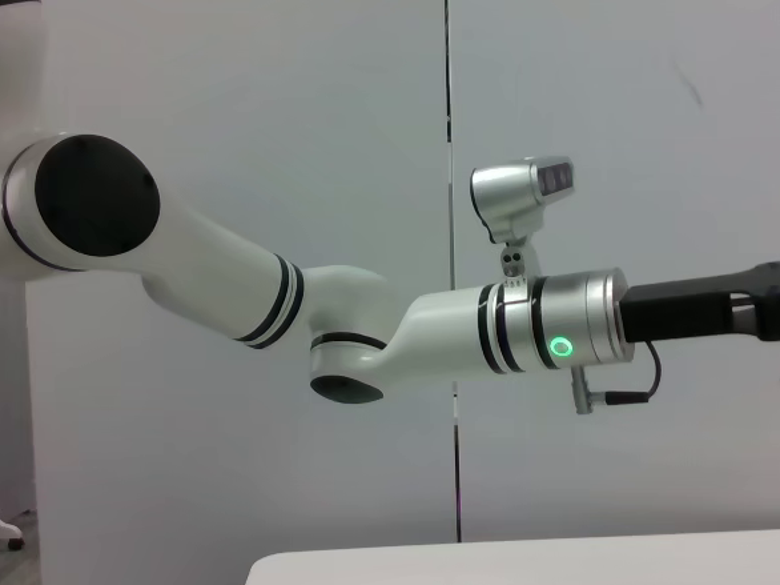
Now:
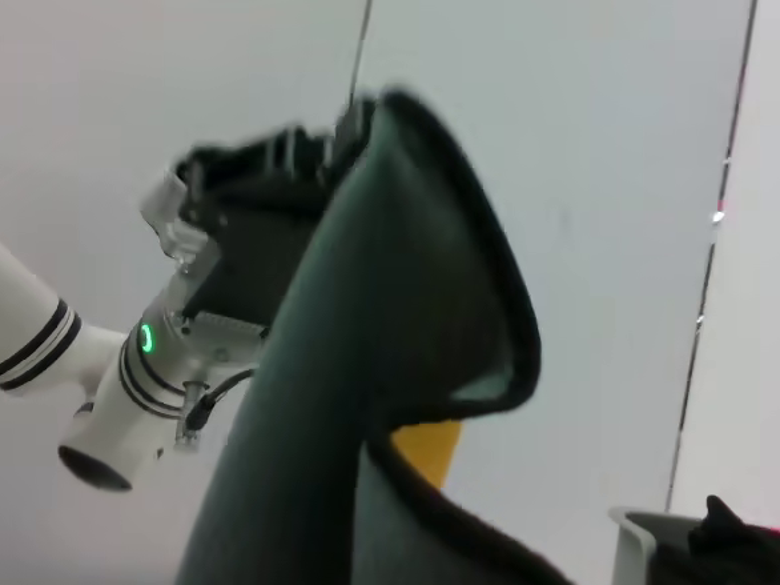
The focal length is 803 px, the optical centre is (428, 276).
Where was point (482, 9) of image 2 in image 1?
out of view
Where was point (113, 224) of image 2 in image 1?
[264, 207]
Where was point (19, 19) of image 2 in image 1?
[138, 41]
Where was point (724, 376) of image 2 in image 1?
out of view
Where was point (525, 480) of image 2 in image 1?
[708, 367]
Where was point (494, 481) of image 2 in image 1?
[676, 374]
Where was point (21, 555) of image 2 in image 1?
[258, 511]
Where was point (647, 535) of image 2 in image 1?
out of view
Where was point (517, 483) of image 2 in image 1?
[700, 371]
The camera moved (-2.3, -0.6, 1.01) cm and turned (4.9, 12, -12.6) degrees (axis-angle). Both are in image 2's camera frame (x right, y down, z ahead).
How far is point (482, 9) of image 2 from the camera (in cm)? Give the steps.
Match in image 1: out of view, so can't triangulate
Depth by eye: about 75.9 cm
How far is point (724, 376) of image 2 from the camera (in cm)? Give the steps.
Match in image 1: out of view, so can't triangulate
Depth by eye: about 75.9 cm
